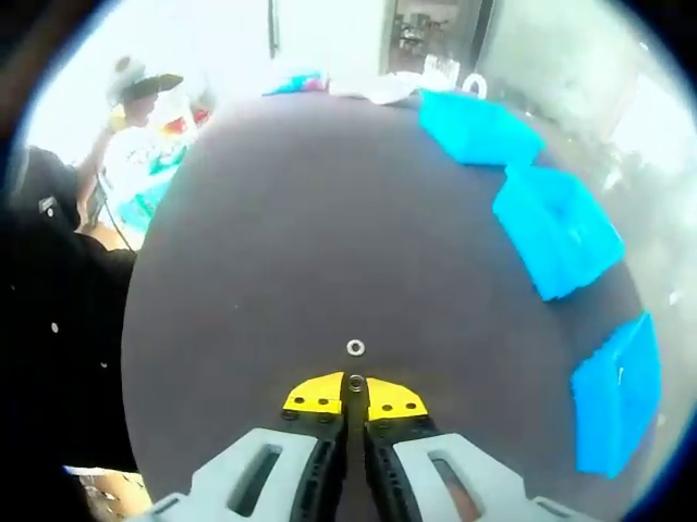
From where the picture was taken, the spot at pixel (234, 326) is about 132 mm away.
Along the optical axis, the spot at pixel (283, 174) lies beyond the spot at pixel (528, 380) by 84 mm.
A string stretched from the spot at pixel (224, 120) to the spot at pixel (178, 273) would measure 305 mm.
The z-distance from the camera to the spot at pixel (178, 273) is 147 mm.
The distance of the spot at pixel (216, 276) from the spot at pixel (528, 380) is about 244 mm.
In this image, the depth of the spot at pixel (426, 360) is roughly 129 mm.
